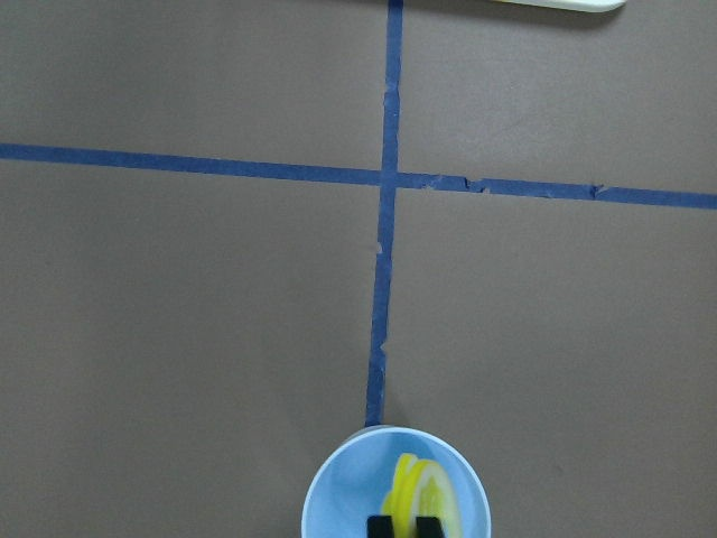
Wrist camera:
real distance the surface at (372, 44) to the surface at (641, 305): 9 inches.
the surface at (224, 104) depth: 13 inches.
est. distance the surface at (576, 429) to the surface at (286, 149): 9 inches.
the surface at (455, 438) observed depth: 12 inches.
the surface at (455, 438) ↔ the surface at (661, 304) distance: 6 inches.
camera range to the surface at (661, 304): 12 inches.
